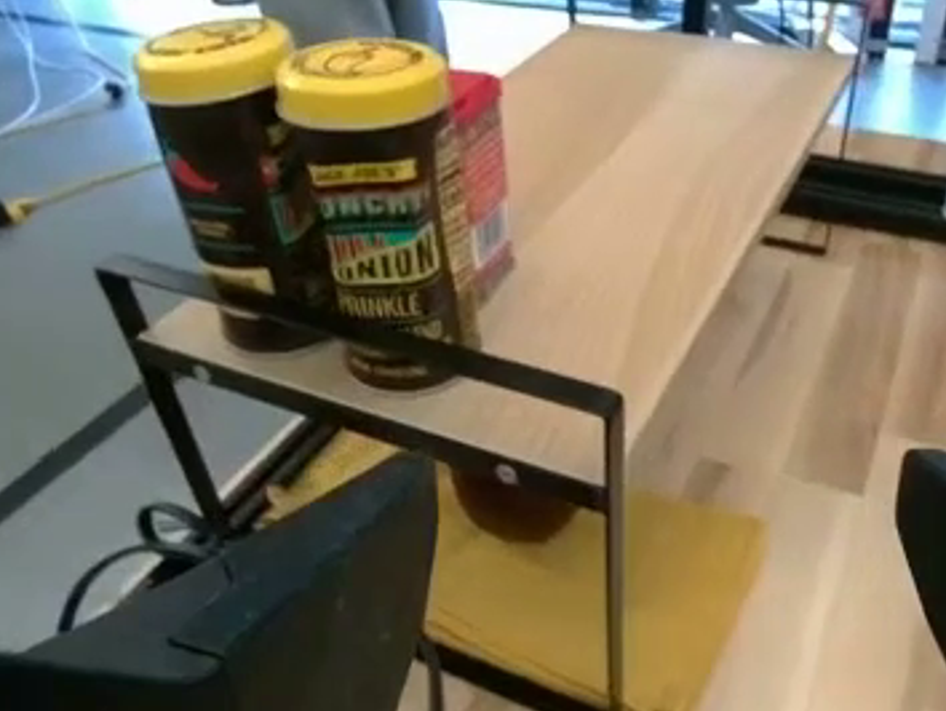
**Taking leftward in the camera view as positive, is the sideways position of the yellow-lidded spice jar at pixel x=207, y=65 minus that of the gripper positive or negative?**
positive

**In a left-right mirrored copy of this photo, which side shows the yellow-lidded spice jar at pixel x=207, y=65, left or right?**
right

